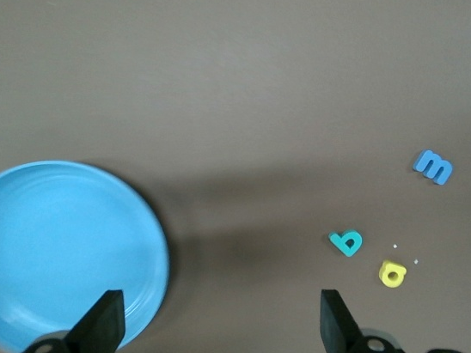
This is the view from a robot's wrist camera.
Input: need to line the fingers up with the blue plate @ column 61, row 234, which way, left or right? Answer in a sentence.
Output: From the hand's current position, the blue plate @ column 61, row 234 is to the left.
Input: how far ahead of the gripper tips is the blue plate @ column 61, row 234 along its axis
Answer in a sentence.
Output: Counting only the direction the gripper points, the blue plate @ column 61, row 234 is ahead of the jaw tips by 15.9 centimetres.
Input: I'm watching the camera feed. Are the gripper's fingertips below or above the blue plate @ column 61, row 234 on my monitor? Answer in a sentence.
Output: The gripper's fingertips appear below the blue plate @ column 61, row 234 in the photo.
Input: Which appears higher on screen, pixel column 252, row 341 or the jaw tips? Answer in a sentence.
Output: In the frame, the jaw tips appear higher than pixel column 252, row 341.
